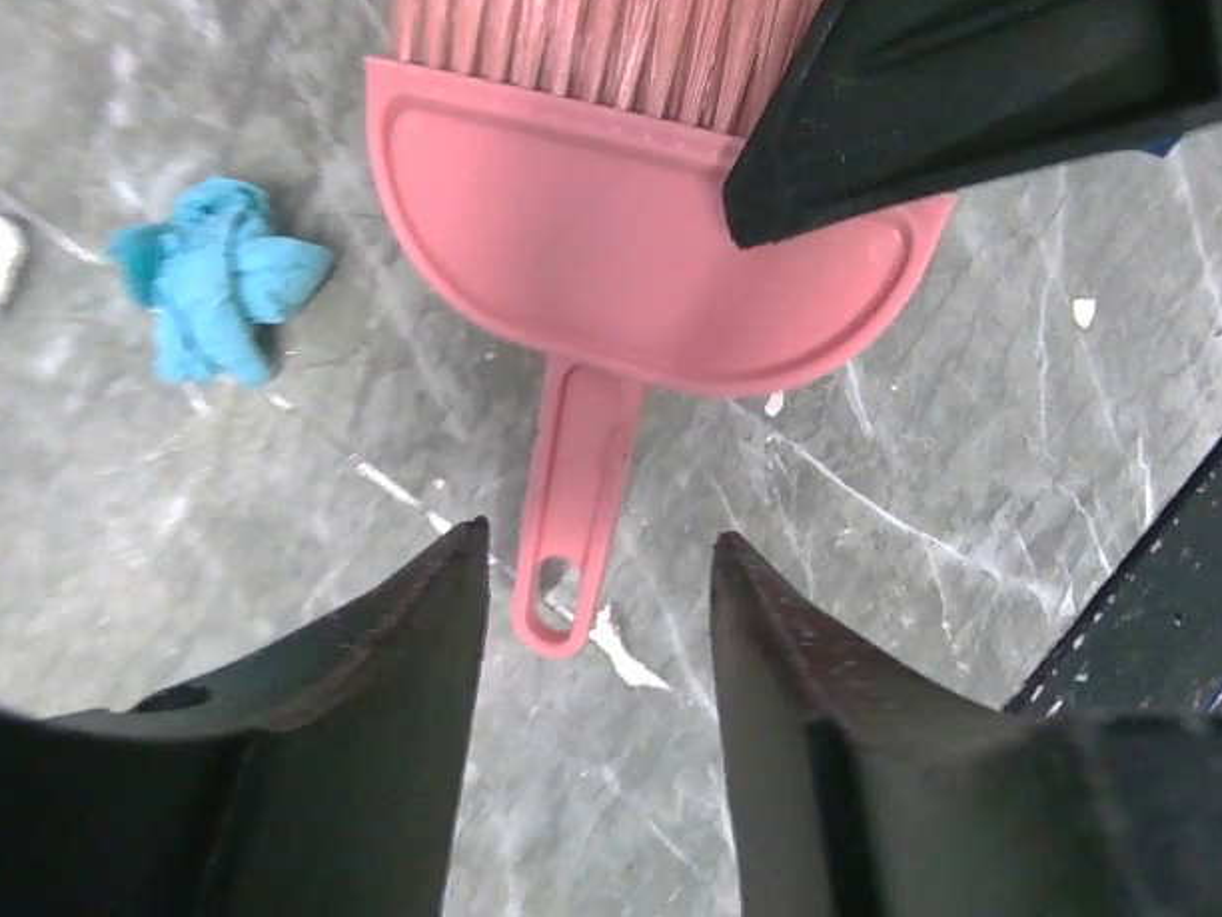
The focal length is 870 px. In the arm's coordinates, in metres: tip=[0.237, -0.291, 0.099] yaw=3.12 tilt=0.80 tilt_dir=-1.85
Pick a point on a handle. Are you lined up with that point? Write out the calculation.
Handle: pixel (574, 488)
Where the gripper would land, going straight down: (551, 488)
Gap right in the image ≈ 0.005 m
Gap up in the image ≈ 0.000 m
Image right, in the arm's axes = (cos(yaw), sin(yaw)) = (cos(3.12), sin(3.12)) = (-1.000, 0.022)
Image up, in the arm's axes = (-sin(yaw), cos(yaw)) = (-0.022, -1.000)
Move = gap right · image right + gap up · image up = 0.005 · (-1.000, 0.022) + 0.000 · (-0.022, -1.000) = (-0.005, 0.000) m
Goal = tip + move = (0.237, -0.291) + (-0.005, 0.000) = (0.232, -0.291) m
Length of the move = √((-0.005)² + 0.000²) = 0.005 m
Lined up (within 0.02 m)? 0.005 < 0.02, so yes
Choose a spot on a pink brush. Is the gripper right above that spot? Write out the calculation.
Pink brush: pixel (629, 258)
Where the gripper would land, going straight down: (551, 488)
Gap right in the image ≈ 0.013 m
Gap up in the image ≈ 0.051 m
Image right, in the arm's axes = (cos(yaw), sin(yaw)) = (cos(3.12), sin(3.12)) = (-1.000, 0.022)
Image up, in the arm's axes = (-sin(yaw), cos(yaw)) = (-0.022, -1.000)
Move = gap right · image right + gap up · image up = 0.013 · (-1.000, 0.022) + 0.051 · (-0.022, -1.000) = (-0.014, -0.051) m
Goal = tip + move = (0.237, -0.291) + (-0.014, -0.051) = (0.223, -0.342) m
Length of the move = √((-0.014)² + (-0.051)²) = 0.053 m
Lined up (within 0.02 m)? 0.053 ≥ 0.02, so no
